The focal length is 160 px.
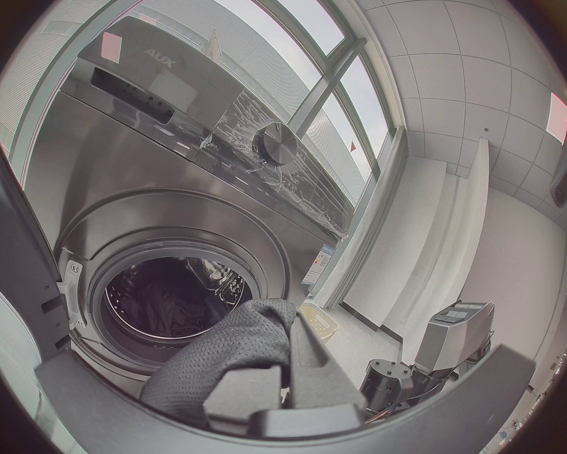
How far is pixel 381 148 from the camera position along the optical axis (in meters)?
1.950

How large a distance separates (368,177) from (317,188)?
2.149 metres

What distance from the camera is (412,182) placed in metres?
2.088

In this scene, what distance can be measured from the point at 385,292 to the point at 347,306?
2.026 ft

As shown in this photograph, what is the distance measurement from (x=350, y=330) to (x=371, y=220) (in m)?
1.367

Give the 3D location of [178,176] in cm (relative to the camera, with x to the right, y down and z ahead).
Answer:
(-11.8, -5.7, 15.2)

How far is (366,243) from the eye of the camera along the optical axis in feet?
6.506

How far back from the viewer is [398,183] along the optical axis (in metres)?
2.160

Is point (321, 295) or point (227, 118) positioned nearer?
point (227, 118)

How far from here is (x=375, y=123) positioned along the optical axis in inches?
64.45

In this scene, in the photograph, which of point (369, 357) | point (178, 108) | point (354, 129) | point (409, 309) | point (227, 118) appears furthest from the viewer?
point (409, 309)

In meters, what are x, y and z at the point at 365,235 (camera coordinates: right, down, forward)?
(1.037, 0.114, 1.854)

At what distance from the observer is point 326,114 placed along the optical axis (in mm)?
1161

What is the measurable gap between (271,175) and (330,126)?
1400 millimetres

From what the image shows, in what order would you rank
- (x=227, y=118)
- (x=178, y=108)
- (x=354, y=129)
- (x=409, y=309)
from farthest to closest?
(x=409, y=309), (x=354, y=129), (x=227, y=118), (x=178, y=108)

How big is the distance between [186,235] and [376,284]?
2.558 m

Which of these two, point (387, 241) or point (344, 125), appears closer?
point (344, 125)

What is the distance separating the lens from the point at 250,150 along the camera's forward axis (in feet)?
0.596

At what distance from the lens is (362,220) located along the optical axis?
6.192 feet

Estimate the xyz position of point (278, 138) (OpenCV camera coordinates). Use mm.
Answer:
(-6, -119, 193)

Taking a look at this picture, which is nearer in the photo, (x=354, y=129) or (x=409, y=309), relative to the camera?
(x=354, y=129)

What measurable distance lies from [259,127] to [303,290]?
14.16 inches

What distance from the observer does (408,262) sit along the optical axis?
187.4 cm
